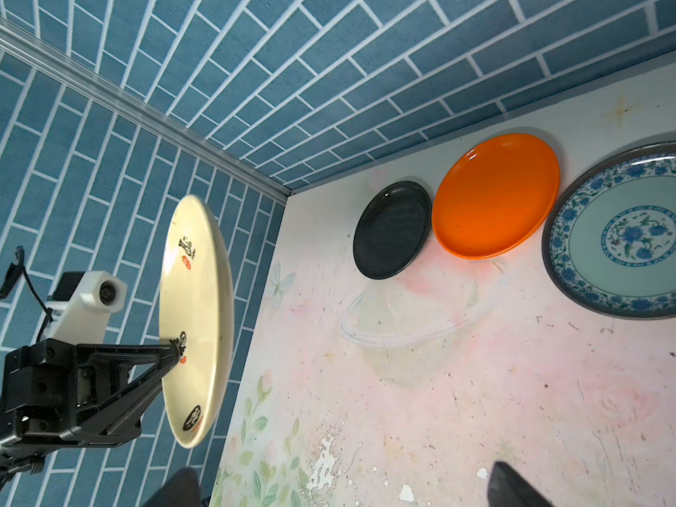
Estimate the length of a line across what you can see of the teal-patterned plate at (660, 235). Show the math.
Physical size: about 14.7 cm
Edges: (660, 143), (660, 317)
Apparent size = 317 - 143 = 174 px
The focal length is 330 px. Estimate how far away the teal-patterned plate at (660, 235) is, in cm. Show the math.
Depth = focal length * physical size / apparent size = 330 * 14.7 / 174 = 27.9 cm
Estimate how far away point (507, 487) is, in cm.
8.3
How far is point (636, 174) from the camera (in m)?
0.31
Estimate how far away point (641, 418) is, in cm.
26.8
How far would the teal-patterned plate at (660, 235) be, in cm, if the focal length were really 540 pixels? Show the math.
Depth = focal length * physical size / apparent size = 540 * 14.7 / 174 = 45.6 cm
